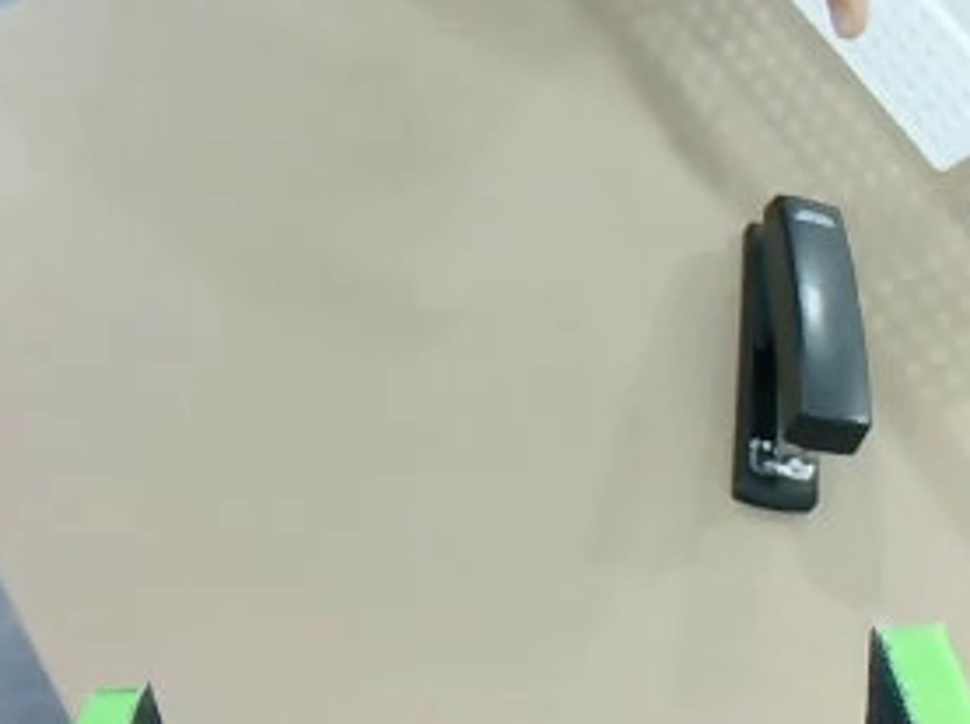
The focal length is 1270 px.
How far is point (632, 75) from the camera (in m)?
0.539
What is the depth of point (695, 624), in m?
0.435
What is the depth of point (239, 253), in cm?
47.5
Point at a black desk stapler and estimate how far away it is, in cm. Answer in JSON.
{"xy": [803, 341], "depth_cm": 42.9}
